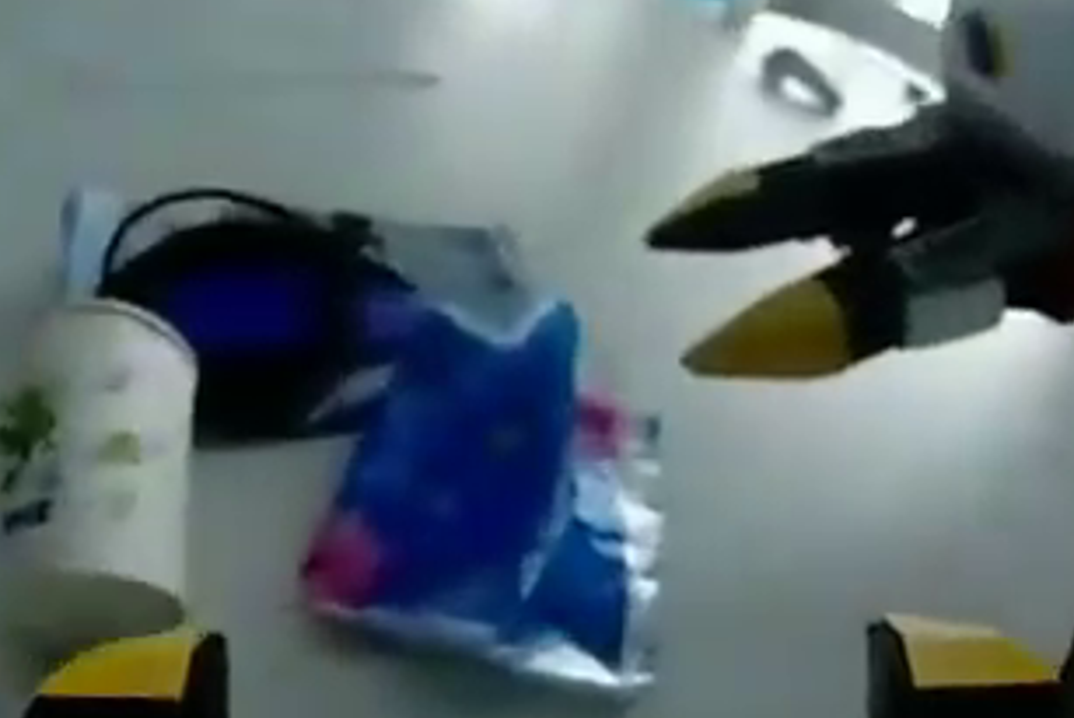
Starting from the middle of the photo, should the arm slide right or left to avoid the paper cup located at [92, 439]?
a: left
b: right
b
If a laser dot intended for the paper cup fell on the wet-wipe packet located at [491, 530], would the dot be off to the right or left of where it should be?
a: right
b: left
a
